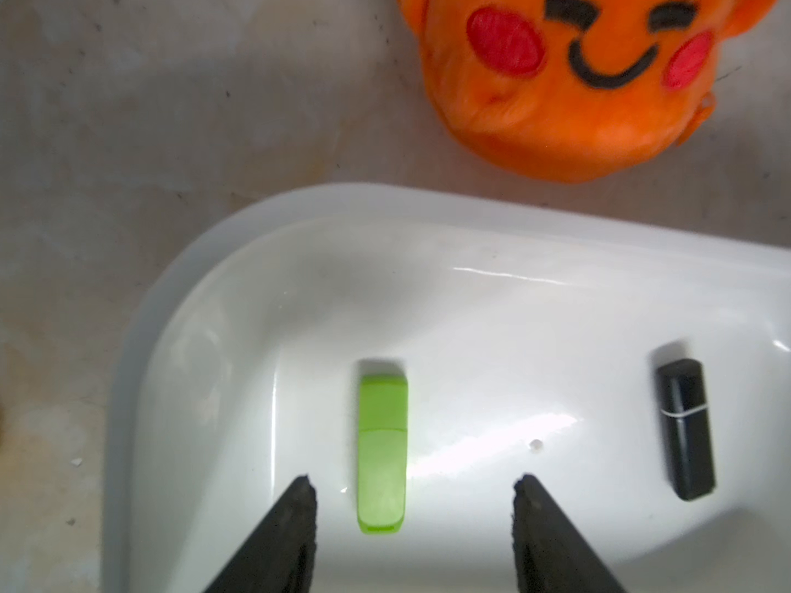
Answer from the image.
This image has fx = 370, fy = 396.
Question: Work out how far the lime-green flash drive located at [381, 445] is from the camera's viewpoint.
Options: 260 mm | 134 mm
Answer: 134 mm

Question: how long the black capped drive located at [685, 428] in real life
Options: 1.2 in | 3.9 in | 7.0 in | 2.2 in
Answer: 2.2 in

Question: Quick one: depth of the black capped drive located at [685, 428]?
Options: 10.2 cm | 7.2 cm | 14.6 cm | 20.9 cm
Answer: 14.6 cm

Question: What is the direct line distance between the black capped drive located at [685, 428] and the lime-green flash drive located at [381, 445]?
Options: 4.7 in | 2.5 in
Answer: 4.7 in

